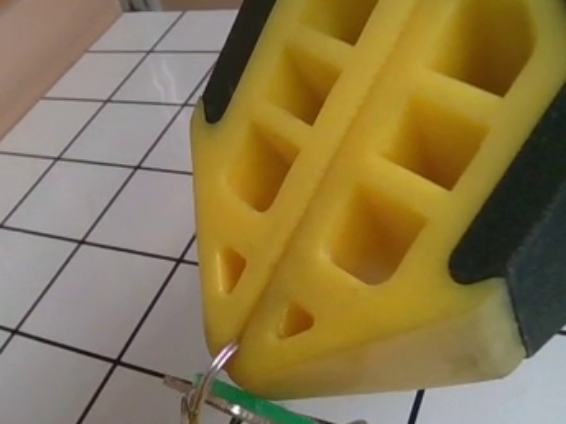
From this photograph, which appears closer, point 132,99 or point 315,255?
point 315,255

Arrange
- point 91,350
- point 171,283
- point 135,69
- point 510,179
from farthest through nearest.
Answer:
1. point 135,69
2. point 171,283
3. point 91,350
4. point 510,179

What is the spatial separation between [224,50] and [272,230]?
0.028 m

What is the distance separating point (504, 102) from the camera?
0.073 meters

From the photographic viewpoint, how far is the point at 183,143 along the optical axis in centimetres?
62.3

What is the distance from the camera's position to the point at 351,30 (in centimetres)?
9.4

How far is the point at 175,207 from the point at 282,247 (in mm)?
479

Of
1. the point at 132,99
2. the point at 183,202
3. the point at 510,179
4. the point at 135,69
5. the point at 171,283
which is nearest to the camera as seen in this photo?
the point at 510,179

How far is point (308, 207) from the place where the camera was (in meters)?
0.085

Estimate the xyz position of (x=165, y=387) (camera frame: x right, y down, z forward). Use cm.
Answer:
(-7.7, 11.5, 41.6)

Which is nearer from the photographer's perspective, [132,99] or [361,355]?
[361,355]

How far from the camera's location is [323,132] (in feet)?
0.276

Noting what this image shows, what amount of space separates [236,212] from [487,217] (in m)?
0.033

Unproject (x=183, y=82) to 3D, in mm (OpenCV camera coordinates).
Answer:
(-108, -139, 706)

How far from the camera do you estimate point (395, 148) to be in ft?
0.267

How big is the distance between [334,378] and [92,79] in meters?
0.725

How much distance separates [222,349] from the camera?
0.090m

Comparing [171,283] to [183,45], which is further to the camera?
[183,45]

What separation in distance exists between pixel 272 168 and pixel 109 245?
0.463 metres

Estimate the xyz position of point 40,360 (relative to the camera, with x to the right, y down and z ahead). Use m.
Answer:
(-0.179, 0.110, 0.456)

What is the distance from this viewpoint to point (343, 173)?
0.083 meters

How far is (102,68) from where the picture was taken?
30.32 inches

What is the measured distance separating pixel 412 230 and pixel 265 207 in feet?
0.082
